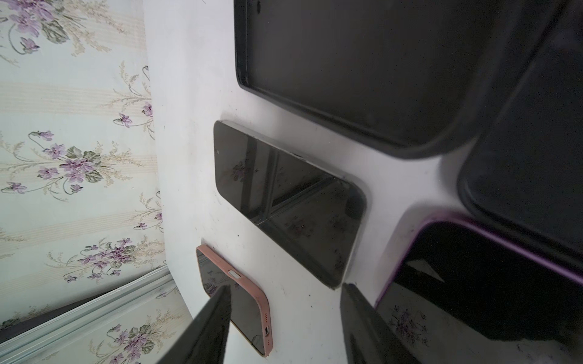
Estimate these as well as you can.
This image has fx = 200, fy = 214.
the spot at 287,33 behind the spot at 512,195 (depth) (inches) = 2
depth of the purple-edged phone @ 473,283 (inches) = 3
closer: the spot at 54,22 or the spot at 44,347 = spot at 54,22
